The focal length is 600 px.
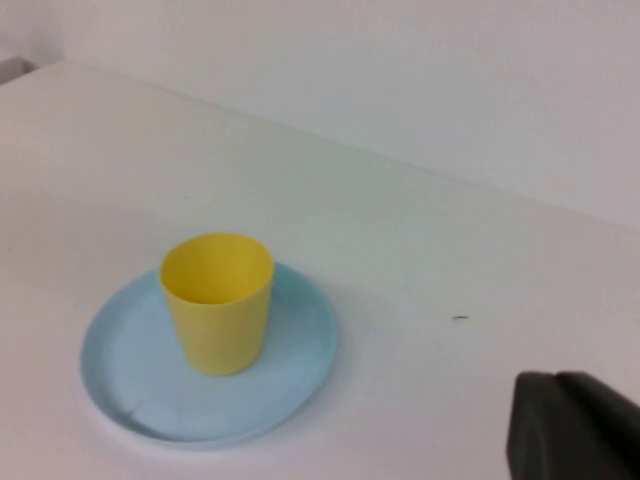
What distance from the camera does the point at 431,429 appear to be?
0.416 metres

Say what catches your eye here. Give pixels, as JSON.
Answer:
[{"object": "cup", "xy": [217, 301]}]

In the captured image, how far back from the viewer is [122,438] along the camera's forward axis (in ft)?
1.312

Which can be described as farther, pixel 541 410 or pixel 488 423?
pixel 488 423

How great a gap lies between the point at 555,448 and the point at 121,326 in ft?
1.390

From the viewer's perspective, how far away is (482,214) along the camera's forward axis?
0.591 meters

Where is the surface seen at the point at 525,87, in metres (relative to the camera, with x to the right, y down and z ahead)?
(0.199, -0.149, 0.567)

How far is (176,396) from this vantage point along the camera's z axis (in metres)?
0.425

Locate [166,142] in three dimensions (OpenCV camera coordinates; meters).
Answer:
(-0.164, -0.118, 0.686)

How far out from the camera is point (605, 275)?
0.530 metres

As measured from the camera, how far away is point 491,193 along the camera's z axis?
61.7 centimetres

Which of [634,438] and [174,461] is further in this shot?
[174,461]

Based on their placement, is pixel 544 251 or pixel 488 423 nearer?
pixel 488 423

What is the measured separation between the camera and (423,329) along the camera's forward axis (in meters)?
0.484

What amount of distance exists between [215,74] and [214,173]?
0.554ft

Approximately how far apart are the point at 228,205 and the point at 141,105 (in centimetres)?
23.3

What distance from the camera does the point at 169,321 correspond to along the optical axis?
18.64 inches

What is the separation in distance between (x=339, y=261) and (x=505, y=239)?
6.24 inches
